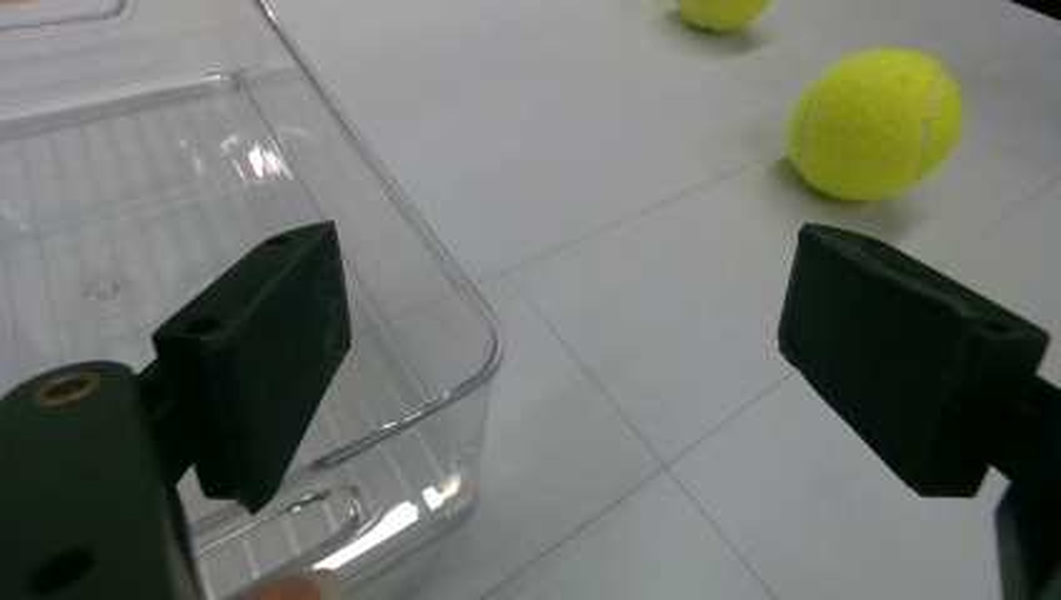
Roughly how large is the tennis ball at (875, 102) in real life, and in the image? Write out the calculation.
True size ≈ 6.3 cm
Edge pixels: (875, 48), (875, 198)
Apparent size = 198 - 48 = 150 px
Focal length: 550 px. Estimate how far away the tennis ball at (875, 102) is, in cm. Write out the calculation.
Distance from the camera = focal length · true size / apparent size = 550 · 6.3 / 150 = 23.1 cm
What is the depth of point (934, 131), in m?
0.220
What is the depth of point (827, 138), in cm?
23.4
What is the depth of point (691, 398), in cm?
18.3
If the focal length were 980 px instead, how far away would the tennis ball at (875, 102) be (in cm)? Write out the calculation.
Distance from the camera = focal length · true size / apparent size = 980 · 6.3 / 150 = 41.2 cm
